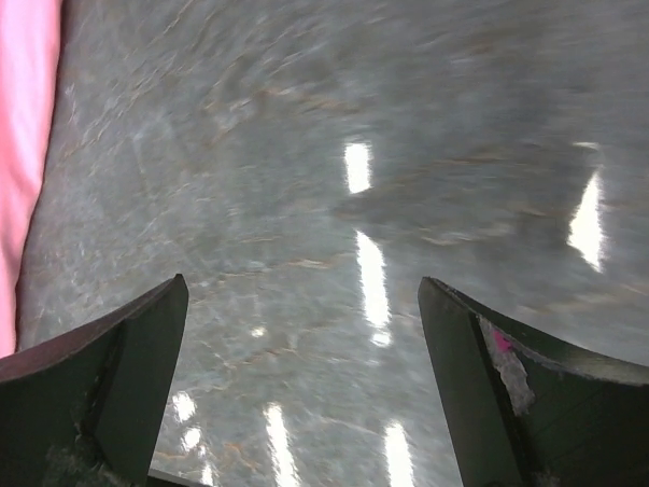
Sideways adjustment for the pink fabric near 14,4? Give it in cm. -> Left by 16.9 centimetres.
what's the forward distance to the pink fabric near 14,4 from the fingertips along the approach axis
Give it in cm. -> 17.9 centimetres.
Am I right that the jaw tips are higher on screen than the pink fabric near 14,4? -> No.
